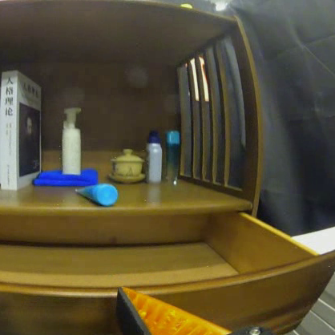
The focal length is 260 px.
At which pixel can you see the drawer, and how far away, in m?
(86, 259), 0.402 m

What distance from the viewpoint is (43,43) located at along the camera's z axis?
497mm

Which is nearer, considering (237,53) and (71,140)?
(237,53)

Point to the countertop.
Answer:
(175, 197)

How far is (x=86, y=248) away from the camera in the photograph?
0.452m

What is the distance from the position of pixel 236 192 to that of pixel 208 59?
0.334m

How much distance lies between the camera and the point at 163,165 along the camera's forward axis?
0.707m

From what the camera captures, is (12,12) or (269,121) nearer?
(12,12)

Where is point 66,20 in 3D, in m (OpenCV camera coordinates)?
(-0.158, -0.333, 0.411)

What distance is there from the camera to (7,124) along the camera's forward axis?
0.430 metres

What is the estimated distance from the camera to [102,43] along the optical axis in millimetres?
552

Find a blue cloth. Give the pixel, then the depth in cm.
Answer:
[65,179], 53.0 cm

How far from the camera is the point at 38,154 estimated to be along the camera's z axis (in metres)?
0.581

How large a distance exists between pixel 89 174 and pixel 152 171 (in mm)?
150

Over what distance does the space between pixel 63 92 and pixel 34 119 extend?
0.161m

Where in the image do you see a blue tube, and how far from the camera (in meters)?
(99,194), 0.369 meters

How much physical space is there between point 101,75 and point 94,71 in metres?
0.025

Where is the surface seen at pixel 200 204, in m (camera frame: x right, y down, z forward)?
(0.055, 0.065, 0.422)

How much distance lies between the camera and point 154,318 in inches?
4.36

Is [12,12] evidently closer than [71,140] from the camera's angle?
Yes

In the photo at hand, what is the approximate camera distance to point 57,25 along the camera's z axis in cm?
42.2
